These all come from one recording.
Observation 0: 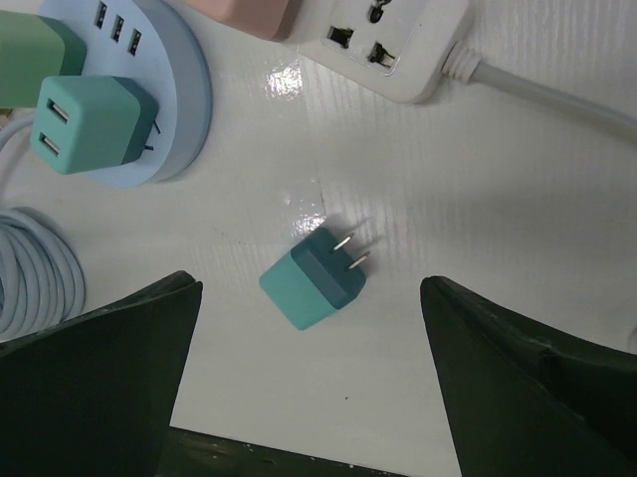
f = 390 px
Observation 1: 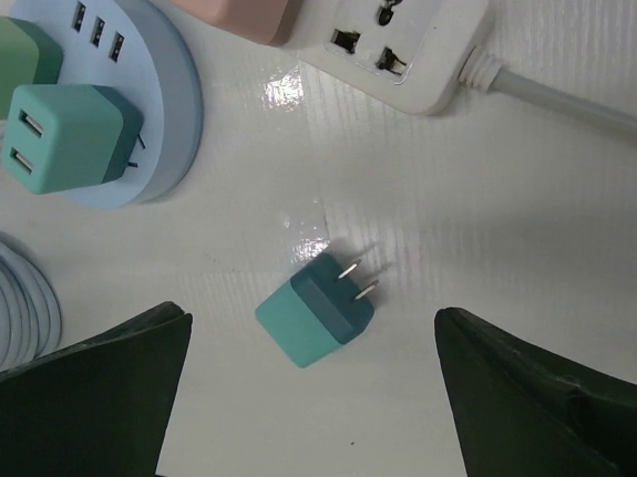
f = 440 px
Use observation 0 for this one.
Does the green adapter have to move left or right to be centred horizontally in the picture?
Right
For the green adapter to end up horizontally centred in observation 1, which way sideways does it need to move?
Right
